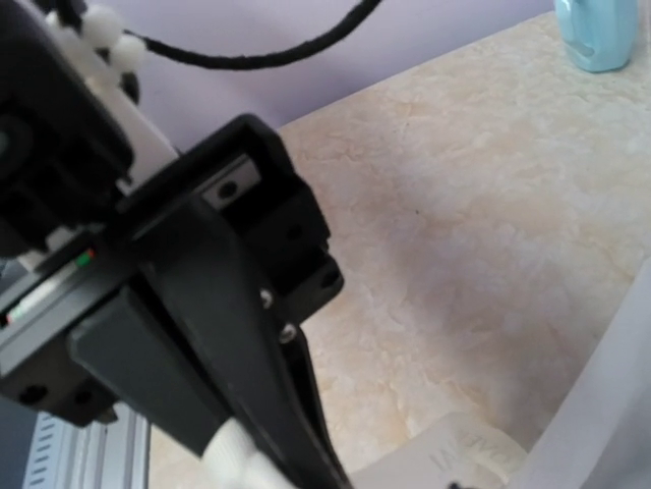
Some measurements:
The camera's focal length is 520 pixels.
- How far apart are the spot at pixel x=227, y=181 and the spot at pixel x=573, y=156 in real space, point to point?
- about 0.363 meters
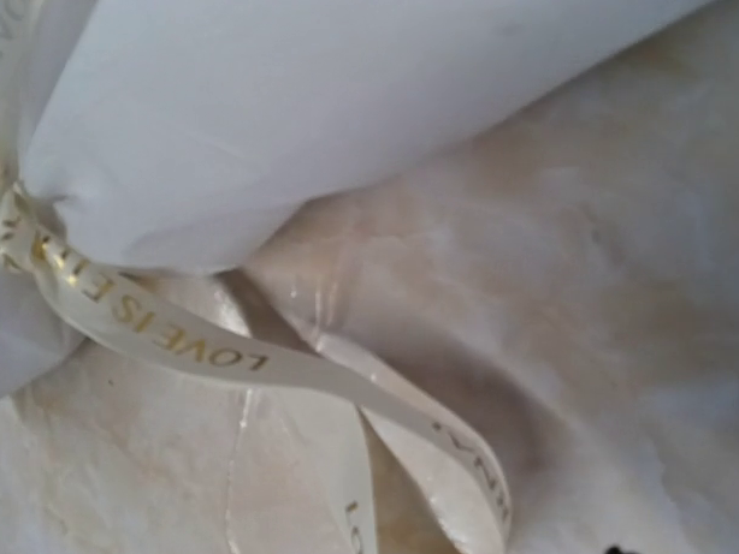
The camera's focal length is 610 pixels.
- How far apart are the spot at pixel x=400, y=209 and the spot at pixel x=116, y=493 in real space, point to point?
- about 0.159 meters
